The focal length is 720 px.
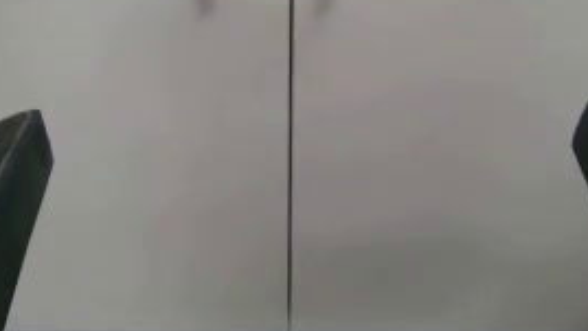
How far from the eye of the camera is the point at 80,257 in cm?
64.0

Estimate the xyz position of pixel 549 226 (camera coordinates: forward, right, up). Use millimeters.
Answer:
(625, 218, -53)

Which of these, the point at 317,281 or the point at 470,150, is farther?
the point at 317,281

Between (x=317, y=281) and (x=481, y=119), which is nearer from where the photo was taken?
(x=481, y=119)

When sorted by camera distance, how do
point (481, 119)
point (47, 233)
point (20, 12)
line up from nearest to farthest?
point (20, 12) → point (481, 119) → point (47, 233)

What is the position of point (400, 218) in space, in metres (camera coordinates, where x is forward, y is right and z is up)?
(0.613, 0.088, -0.045)

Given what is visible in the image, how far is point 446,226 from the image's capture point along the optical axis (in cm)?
62.1

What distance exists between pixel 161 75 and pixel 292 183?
0.15 meters

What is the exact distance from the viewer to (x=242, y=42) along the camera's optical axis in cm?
48.0

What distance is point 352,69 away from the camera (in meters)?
0.50

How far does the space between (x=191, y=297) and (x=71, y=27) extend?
0.32 meters

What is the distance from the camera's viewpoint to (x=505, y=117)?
53.5cm

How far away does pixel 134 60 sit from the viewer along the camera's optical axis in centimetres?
48.8

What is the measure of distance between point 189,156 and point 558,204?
310 millimetres

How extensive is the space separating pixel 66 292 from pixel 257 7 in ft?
1.21

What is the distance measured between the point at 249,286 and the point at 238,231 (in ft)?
0.27

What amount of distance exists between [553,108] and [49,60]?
0.36 m

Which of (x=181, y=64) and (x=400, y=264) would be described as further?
(x=400, y=264)

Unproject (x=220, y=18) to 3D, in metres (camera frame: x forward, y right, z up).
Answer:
(0.465, -0.050, 0.096)

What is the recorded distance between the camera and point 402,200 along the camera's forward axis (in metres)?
0.60

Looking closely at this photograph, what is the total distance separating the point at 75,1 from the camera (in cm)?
45.3

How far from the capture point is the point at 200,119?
20.73 inches

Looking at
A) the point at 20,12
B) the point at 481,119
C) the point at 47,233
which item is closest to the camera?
the point at 20,12
